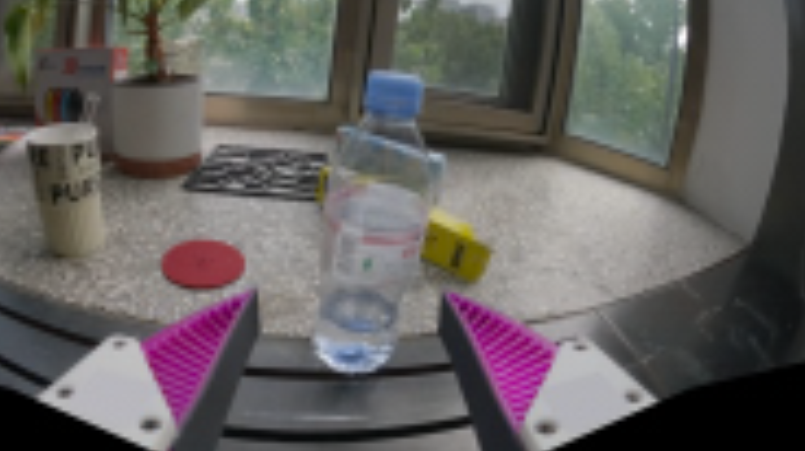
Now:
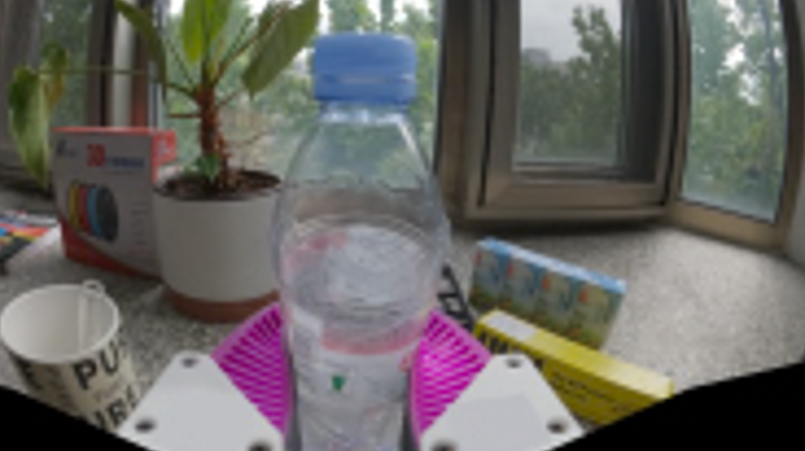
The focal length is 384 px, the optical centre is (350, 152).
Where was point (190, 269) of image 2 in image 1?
[135, 137]
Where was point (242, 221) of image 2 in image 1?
[171, 100]
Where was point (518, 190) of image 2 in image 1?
hidden
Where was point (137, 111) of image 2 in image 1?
[95, 39]
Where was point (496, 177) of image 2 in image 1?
hidden
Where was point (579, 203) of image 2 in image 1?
[453, 122]
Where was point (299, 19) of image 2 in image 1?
out of view
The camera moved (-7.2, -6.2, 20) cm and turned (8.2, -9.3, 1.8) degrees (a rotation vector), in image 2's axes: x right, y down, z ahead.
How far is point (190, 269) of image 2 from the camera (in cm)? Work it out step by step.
In image 1: (135, 137)
Lens distortion: too large to triangulate
Depth ≈ 38.3 cm
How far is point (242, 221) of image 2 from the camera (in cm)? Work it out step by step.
In image 1: (171, 100)
Lens distortion: too large to triangulate
Depth ≈ 38.7 cm
